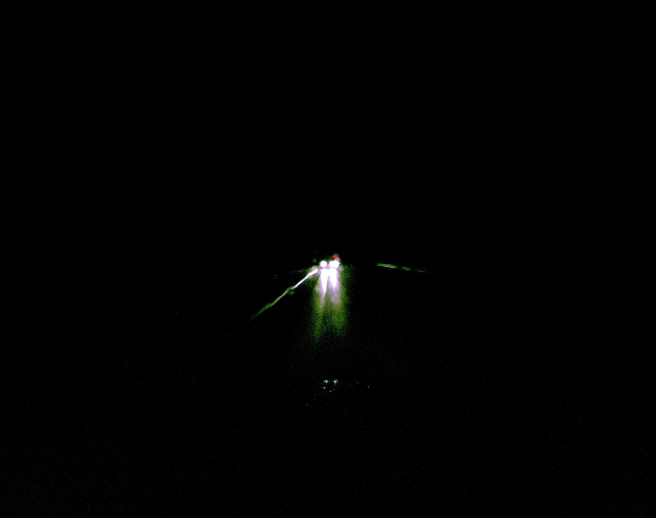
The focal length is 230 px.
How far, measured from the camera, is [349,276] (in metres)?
20.7

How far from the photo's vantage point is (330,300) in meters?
9.63

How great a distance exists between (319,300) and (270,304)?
2.03 meters

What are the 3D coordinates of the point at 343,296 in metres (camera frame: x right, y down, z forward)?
(0.63, 1.56, 10.20)

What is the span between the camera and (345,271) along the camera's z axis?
93.2 feet

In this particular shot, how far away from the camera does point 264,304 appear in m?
8.01

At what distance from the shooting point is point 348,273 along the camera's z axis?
24.0 meters

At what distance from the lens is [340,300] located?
9458mm

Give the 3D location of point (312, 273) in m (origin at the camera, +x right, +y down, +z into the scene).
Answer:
(-1.99, 1.33, 26.74)

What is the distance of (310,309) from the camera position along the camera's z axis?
25.5ft

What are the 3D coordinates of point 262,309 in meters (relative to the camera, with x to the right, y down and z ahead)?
(-2.15, 1.54, 7.42)

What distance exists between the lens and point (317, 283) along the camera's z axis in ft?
53.7

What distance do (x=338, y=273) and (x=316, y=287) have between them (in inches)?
465

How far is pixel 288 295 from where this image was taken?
11.5m
